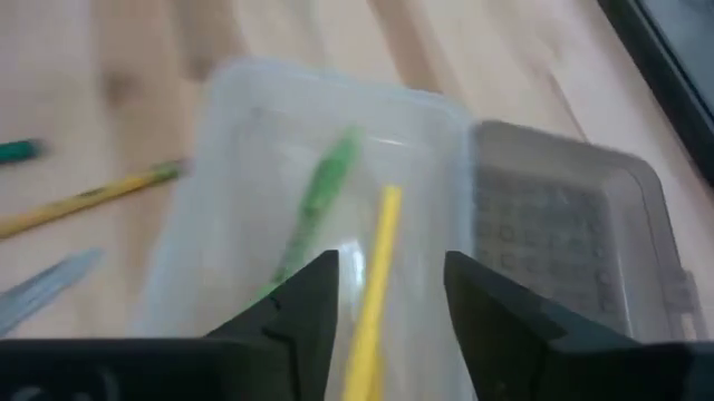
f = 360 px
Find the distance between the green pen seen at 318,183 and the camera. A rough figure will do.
0.19 meters
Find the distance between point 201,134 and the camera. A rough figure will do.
0.20 meters
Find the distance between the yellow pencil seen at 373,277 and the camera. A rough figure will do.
0.18 meters
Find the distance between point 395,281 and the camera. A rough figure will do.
0.19 meters
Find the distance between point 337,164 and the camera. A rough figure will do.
0.20 meters
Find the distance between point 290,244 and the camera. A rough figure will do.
0.19 meters
